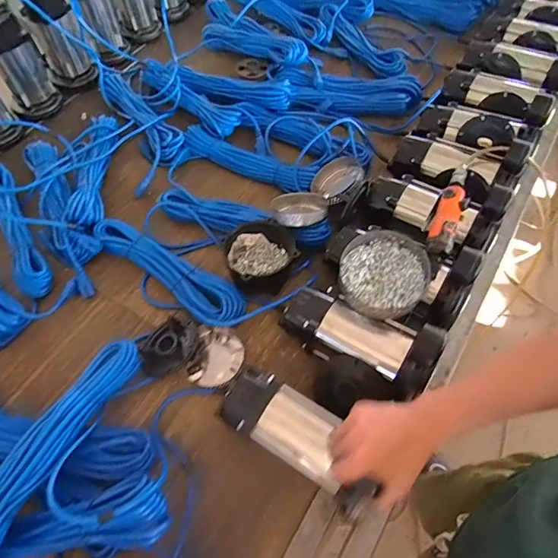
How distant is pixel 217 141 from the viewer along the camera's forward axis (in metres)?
0.97

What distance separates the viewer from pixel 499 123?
853 millimetres

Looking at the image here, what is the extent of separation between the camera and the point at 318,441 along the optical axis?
57.8 cm

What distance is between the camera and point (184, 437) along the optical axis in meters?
0.65

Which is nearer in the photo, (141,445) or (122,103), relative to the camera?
(141,445)

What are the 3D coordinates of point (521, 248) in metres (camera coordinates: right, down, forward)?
(1.081, -0.137, 1.911)

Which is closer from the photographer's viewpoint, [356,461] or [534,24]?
[356,461]

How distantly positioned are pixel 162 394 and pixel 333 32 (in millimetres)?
1090

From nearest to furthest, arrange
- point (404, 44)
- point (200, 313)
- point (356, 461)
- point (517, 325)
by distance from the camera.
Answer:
point (356, 461)
point (200, 313)
point (404, 44)
point (517, 325)

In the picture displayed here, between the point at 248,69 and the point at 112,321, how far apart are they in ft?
2.52

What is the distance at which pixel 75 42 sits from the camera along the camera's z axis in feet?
3.42

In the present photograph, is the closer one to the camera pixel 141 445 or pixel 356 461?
pixel 356 461

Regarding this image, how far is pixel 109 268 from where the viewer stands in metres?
0.82

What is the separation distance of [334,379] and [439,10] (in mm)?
1201

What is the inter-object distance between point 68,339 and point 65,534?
33.6cm

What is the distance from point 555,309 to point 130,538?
6.105 ft

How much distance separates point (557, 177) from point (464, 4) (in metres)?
1.13

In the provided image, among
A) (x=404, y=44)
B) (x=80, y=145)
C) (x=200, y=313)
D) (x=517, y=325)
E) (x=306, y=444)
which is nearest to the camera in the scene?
(x=306, y=444)

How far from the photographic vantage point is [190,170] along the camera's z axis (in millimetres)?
977

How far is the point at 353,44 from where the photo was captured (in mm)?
1196

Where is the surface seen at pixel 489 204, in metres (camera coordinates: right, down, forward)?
(0.341, -0.120, 0.694)

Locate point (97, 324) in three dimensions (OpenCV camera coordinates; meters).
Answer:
(-0.325, 0.082, 0.767)

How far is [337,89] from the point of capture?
1045 mm
